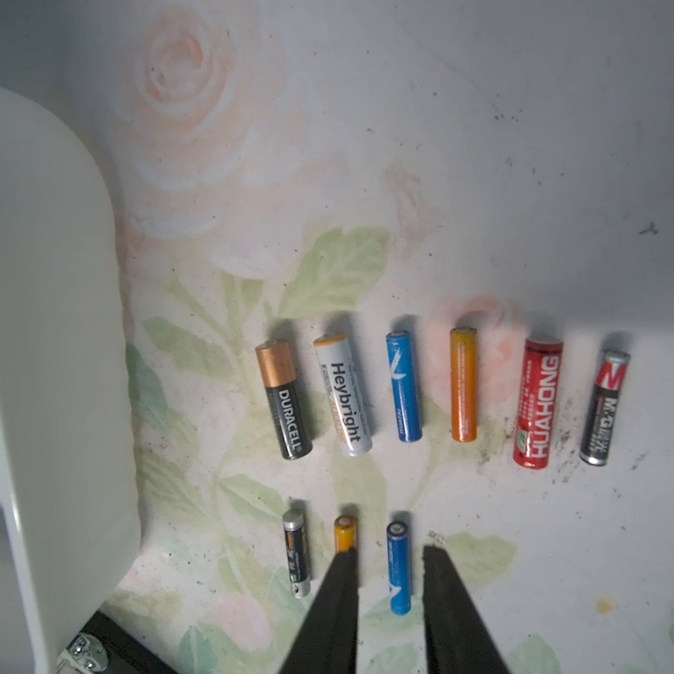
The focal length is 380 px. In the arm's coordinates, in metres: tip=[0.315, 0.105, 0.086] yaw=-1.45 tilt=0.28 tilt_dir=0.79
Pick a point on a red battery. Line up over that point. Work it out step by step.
Red battery: pixel (542, 356)
Going straight down, the gripper lands at: (408, 435)
Offset right in the image ≈ 0.049 m
Offset up in the image ≈ 0.035 m
Image right, in the arm's axes = (cos(yaw), sin(yaw)) = (cos(-1.45), sin(-1.45)) = (0.121, -0.993)
Image up, in the arm's axes = (-sin(yaw), cos(yaw)) = (0.993, 0.121)
Move = offset right × image right + offset up × image up = 0.049 × (0.121, -0.993) + 0.035 × (0.993, 0.121) = (0.041, -0.044) m
Target = tip + move = (0.315, 0.105) + (0.041, -0.044) = (0.356, 0.061) m
Length of the move = √(0.041² + (-0.044)²) = 0.060 m
Already lined up (within 0.02 m)? 0.060 ≥ 0.02, so no
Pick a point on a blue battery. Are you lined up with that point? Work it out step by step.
Blue battery: pixel (400, 345)
Going straight down, the gripper lands at: (408, 435)
Offset right in the image ≈ -0.004 m
Offset up in the image ≈ 0.037 m
Image right, in the arm's axes = (cos(yaw), sin(yaw)) = (cos(-1.45), sin(-1.45)) = (0.121, -0.993)
Image up, in the arm's axes = (-sin(yaw), cos(yaw)) = (0.993, 0.121)
Move = offset right × image right + offset up × image up = -0.004 × (0.121, -0.993) + 0.037 × (0.993, 0.121) = (0.036, 0.008) m
Target = tip + move = (0.315, 0.105) + (0.036, 0.008) = (0.351, 0.113) m
Length of the move = √(0.036² + 0.008²) = 0.037 m
Lined up (within 0.02 m)? 0.037 ≥ 0.02, so no
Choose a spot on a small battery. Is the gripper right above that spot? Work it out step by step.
Small battery: pixel (613, 366)
Going straight down, the gripper lands at: (408, 435)
Offset right in the image ≈ 0.074 m
Offset up in the image ≈ 0.032 m
Image right, in the arm's axes = (cos(yaw), sin(yaw)) = (cos(-1.45), sin(-1.45)) = (0.121, -0.993)
Image up, in the arm's axes = (-sin(yaw), cos(yaw)) = (0.993, 0.121)
Move = offset right × image right + offset up × image up = 0.074 × (0.121, -0.993) + 0.032 × (0.993, 0.121) = (0.041, -0.070) m
Target = tip + move = (0.315, 0.105) + (0.041, -0.070) = (0.356, 0.035) m
Length of the move = √(0.041² + (-0.070)²) = 0.081 m
Lined up (within 0.02 m)? 0.081 ≥ 0.02, so no
